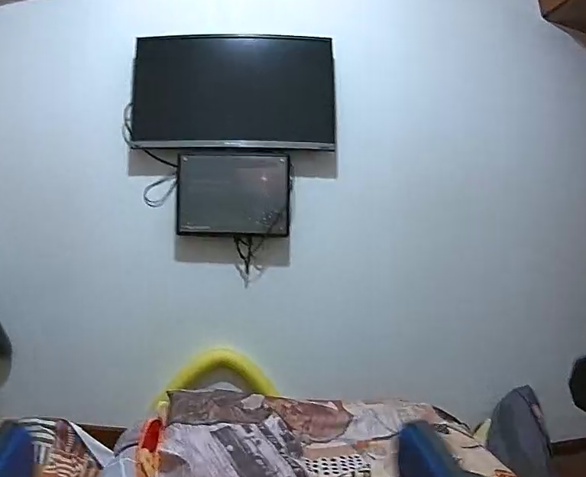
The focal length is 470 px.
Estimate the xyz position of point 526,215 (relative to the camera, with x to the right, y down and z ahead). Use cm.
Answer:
(97.5, -11.8, 179.5)

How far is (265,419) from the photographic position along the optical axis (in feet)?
2.955

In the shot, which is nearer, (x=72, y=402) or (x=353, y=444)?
(x=353, y=444)

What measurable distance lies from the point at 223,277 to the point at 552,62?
1764 mm

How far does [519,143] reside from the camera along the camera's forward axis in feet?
5.892

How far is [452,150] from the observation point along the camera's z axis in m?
1.751

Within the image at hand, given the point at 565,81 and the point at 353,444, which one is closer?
the point at 353,444

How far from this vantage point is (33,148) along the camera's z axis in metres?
1.544

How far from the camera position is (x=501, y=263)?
1774mm

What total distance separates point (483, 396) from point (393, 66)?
134.1 centimetres

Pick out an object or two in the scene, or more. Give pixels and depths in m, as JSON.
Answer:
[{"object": "TV", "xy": [234, 95], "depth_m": 1.570}]

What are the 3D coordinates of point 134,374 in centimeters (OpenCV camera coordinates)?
(-56.7, 49.0, 158.9)

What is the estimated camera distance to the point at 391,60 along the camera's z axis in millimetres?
1721

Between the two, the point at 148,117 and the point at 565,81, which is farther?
the point at 565,81

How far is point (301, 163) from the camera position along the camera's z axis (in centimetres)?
167.1

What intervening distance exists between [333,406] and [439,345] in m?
0.860

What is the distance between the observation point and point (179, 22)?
161.4 cm

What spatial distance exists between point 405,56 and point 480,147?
456mm
